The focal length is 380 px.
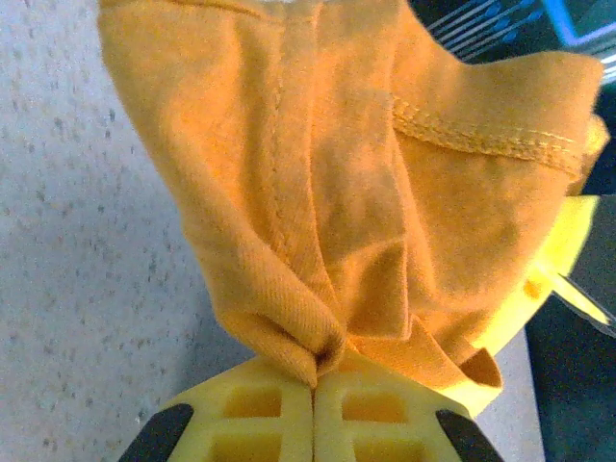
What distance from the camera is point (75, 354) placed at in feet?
0.55

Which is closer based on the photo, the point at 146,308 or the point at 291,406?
the point at 291,406

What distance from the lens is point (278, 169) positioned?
7.9 centimetres

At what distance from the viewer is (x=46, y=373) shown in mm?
159

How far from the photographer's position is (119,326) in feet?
0.60

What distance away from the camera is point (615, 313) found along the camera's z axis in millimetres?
148

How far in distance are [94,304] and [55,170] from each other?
0.07 meters

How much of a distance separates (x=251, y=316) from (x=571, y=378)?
0.73 metres

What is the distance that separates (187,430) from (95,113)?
0.613 feet

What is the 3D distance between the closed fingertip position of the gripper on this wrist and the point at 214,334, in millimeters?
140

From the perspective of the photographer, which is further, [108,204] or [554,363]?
[554,363]

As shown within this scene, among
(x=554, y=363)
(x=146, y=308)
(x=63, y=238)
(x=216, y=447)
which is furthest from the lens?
(x=554, y=363)

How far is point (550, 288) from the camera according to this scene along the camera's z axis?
171mm

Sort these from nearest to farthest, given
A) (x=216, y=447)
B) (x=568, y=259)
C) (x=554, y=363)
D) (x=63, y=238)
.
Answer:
(x=216, y=447) < (x=568, y=259) < (x=63, y=238) < (x=554, y=363)

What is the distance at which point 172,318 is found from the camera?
0.20m

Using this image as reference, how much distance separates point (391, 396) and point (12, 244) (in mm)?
169

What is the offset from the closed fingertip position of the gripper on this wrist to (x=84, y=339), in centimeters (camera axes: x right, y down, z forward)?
(-10.4, 1.6, 7.8)

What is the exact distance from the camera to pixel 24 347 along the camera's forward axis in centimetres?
15.5

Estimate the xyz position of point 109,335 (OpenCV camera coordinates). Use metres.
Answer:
(-0.095, 0.050, 0.178)

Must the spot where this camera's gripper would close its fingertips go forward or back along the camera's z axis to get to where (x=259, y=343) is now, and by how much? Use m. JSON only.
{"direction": "back", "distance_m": 0.021}

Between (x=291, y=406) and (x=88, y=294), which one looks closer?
(x=291, y=406)

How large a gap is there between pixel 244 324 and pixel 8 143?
0.16 m

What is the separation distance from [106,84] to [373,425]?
0.21 meters

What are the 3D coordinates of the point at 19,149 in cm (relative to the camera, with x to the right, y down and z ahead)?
(-12.9, -3.6, 16.6)

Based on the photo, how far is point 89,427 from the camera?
16.6 centimetres

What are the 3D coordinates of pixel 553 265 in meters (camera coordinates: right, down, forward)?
(0.101, 0.014, 0.153)

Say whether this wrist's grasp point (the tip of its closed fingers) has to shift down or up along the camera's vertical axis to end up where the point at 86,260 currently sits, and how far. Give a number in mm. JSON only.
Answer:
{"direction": "up", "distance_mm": 20}
